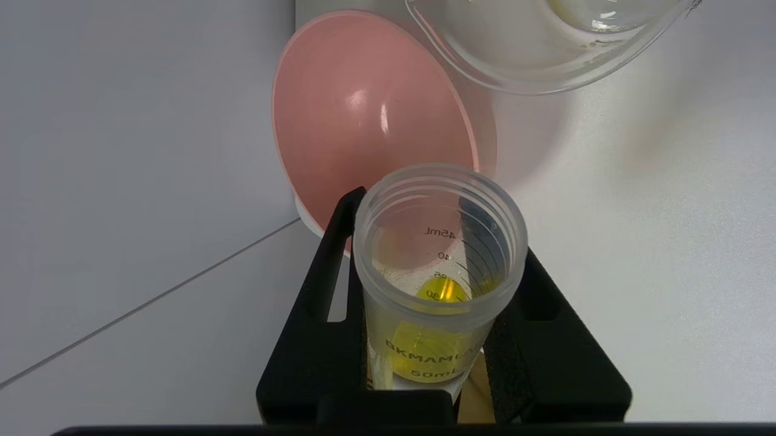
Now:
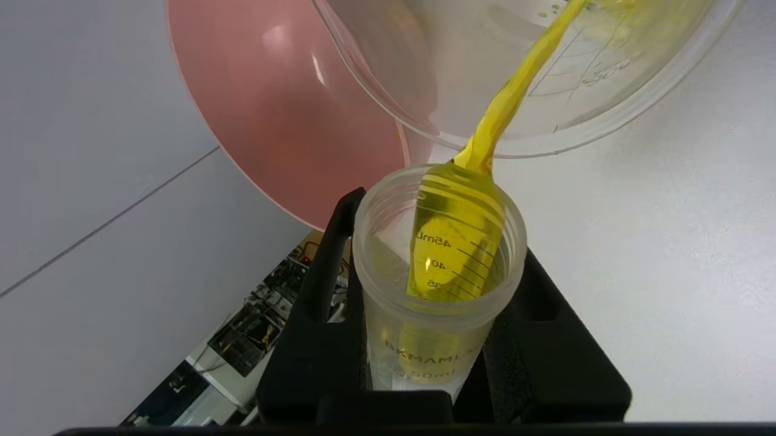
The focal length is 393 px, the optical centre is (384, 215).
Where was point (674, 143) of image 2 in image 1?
[725, 154]
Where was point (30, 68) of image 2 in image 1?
[161, 133]
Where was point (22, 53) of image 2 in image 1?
[160, 121]
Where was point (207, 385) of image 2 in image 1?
out of view
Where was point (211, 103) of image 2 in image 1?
[295, 161]
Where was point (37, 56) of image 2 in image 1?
[168, 124]
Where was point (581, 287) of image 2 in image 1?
[660, 337]
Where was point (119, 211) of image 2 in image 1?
[192, 274]
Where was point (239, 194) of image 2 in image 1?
[294, 279]
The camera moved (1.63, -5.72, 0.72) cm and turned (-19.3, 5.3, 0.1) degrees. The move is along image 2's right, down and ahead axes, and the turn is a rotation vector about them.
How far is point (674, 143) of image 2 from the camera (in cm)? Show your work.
Match in image 1: (725, 154)
Lens distortion: small
With the camera's turn undone = (725, 154) rotated by (19.3, -5.3, -0.1) degrees = (699, 15)
Shift in y = 15 − 143 = -128 px
Pixels from centre = 15 − 215 = -200 px
Depth = (focal length × move down − pixels from centre × move ahead) / shift = (393 × (-5.72) − (-200) × 0.72) / (-128) = (-2247.96 − (-144)) / (-128) = -2103.96 / (-128) = 16.4 cm
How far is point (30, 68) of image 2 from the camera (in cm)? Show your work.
Match in image 1: (161, 133)
Lens distortion: small
With the camera's turn undone = (161, 133) rotated by (19.3, -5.3, -0.1) degrees = (71, -33)
Shift in y = -33 − 68 = -101 px
Pixels from centre = -33 − 215 = -248 px
Depth = (focal length × move down − pixels from centre × move ahead) / shift = (393 × (-5.72) − (-248) × 0.72) / (-101) = (-2247.96 − (-178.56)) / (-101) = -2069.4 / (-101) = 20.5 cm
